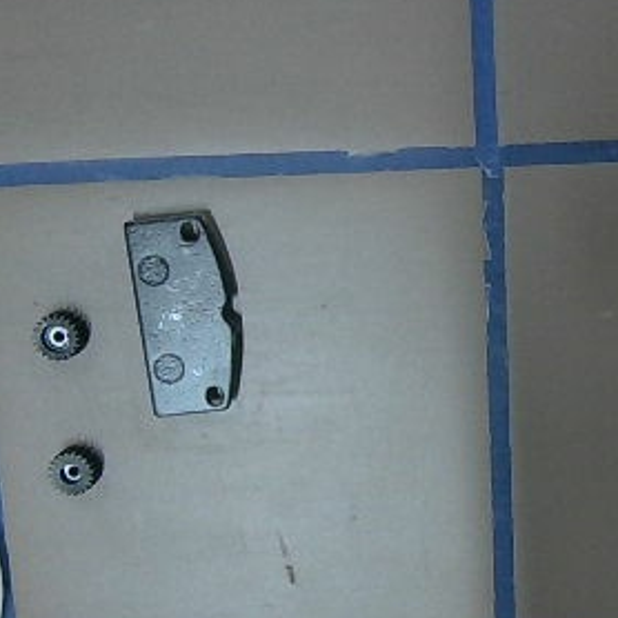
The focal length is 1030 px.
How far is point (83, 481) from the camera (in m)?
0.478
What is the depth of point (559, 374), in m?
0.481
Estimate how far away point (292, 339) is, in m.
0.475
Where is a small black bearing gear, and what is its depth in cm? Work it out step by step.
Pixel: (63, 334)
Edge pixels: (42, 354), (82, 314)
Span in the image = √((82 - 42)² + (354 - 314)²) = 57 px
Physical span ≈ 2.5 cm
Depth = focal length · physical span / span in the image = 1030 · 2.5 / 57 = 45.2 cm
